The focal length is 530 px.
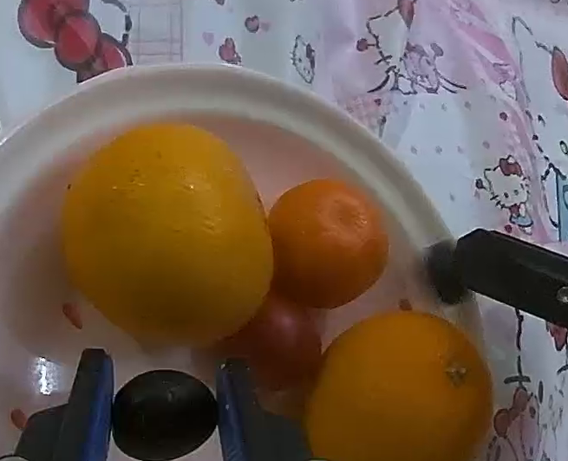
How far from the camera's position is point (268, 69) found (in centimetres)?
20.5

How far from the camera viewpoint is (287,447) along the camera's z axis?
0.089 metres

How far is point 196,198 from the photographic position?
0.403ft

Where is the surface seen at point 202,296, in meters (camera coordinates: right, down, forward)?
(-0.019, 0.016, 0.127)

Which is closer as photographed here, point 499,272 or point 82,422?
point 82,422

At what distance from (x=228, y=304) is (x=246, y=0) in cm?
13.4

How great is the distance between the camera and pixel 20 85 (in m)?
0.156

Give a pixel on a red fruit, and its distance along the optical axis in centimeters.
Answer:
(284,339), 15.9 centimeters

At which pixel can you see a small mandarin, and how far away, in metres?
(328, 243), 0.168 metres

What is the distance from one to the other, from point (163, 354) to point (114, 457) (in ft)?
0.118

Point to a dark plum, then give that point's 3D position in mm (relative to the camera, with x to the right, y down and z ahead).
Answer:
[164,412], at (-25, 40, 109)

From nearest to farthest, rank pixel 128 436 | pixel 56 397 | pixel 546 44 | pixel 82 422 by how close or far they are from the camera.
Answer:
pixel 82 422, pixel 128 436, pixel 56 397, pixel 546 44

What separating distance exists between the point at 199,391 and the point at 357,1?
0.207m

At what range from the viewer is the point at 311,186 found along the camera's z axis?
0.575 feet

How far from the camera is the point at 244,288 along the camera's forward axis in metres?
0.136

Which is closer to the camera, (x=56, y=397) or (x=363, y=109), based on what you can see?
(x=56, y=397)

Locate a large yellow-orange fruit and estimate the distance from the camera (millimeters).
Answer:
(166, 230), 119 millimeters

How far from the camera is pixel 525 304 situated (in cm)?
14.9

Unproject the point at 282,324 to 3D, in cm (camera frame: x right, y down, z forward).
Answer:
(0.0, 2.8, 15.9)

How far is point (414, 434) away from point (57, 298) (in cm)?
11.2

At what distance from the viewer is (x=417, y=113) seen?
24.5 cm
